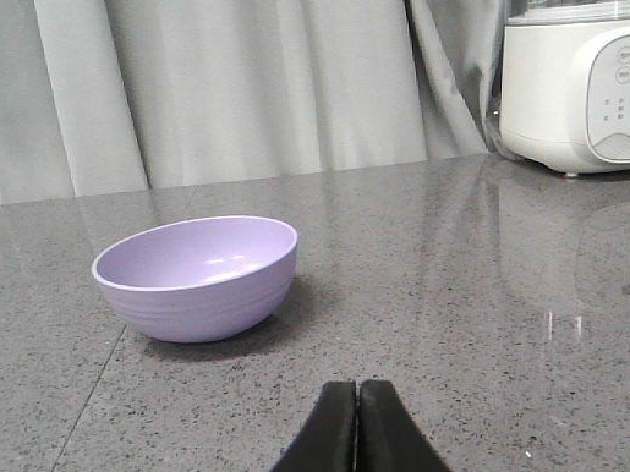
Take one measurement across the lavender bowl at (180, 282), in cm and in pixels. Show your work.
True size: about 11.8 cm
Edge pixels: (102, 294), (294, 267)
Size in the image = sqrt((294 - 102)^2 + (294 - 267)^2) = 194 px
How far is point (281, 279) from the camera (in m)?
0.391
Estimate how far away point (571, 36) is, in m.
0.632
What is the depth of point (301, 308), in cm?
44.4
